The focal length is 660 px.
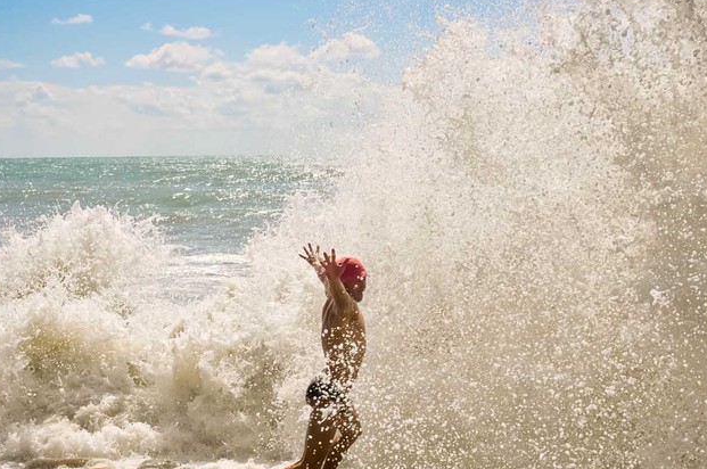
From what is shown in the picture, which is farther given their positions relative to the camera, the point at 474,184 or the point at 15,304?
the point at 15,304

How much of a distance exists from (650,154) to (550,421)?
202 cm

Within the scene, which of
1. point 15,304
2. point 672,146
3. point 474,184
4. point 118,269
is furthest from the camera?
point 118,269

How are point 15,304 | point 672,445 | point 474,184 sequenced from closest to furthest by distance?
point 672,445 → point 474,184 → point 15,304

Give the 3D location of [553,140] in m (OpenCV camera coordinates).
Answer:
(1.63, -0.75, 5.46)

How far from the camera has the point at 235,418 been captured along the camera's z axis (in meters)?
6.55

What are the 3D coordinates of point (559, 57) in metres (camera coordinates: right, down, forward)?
(1.65, -1.41, 5.45)

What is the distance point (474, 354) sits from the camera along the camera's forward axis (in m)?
5.09

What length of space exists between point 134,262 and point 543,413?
7506mm

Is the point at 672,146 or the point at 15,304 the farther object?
the point at 15,304

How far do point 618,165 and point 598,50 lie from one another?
1031 millimetres

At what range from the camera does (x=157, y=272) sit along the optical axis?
35.4 feet

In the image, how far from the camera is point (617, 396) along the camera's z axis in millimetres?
4069

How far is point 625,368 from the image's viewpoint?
4157mm

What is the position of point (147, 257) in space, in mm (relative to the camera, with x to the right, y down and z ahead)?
(-3216, 380, 10378)

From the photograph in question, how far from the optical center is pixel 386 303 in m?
5.97

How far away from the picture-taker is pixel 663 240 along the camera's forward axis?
4.41 metres

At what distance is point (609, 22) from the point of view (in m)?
5.31

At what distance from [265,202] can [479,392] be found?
23696 millimetres

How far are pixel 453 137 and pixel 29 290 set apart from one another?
657 centimetres

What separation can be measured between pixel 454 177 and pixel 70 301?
5137 millimetres

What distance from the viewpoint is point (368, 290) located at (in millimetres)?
6234

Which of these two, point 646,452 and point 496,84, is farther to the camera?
point 496,84
